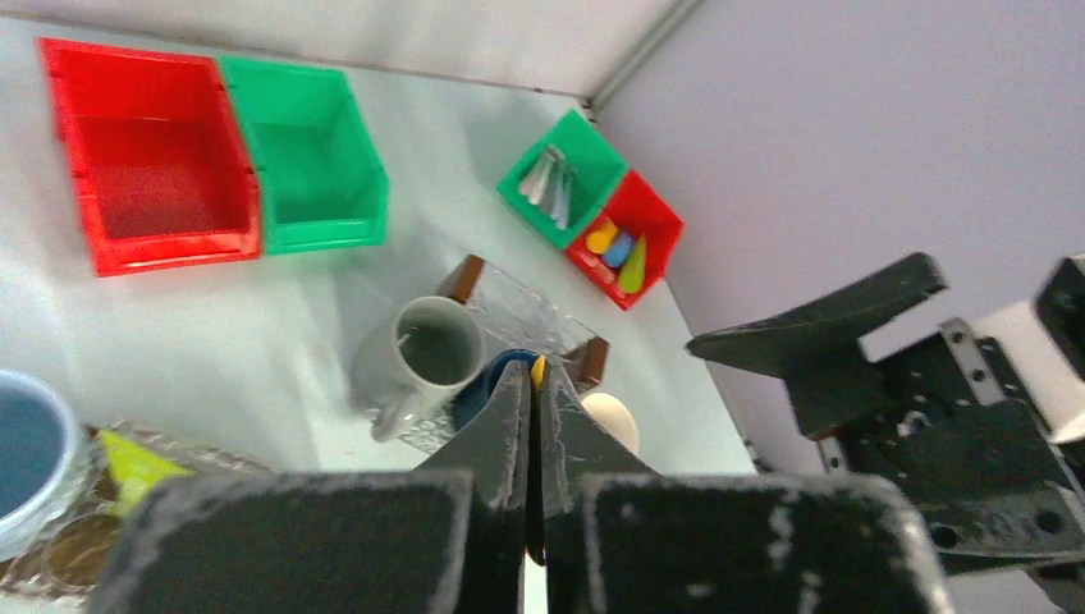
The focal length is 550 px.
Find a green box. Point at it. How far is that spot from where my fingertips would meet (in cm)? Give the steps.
Where the fingertips would meet: at (540, 378), depth ~ 14.9 cm
Green box: at (321, 175), depth ~ 59.9 cm
Forward = object depth - fingertip depth = 59.9 - 14.9 = 45.0 cm
Right of the fingertips ~ -24.4 cm
Down from the fingertips ~ -16.3 cm
Distance = sqrt(forward**2 + right**2 + down**2) = sqrt(45.0**2 + (-24.4)**2 + (-16.3)**2) = 53.7 cm
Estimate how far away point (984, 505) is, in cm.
21.0
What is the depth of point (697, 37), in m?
0.857
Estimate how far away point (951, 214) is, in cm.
65.2
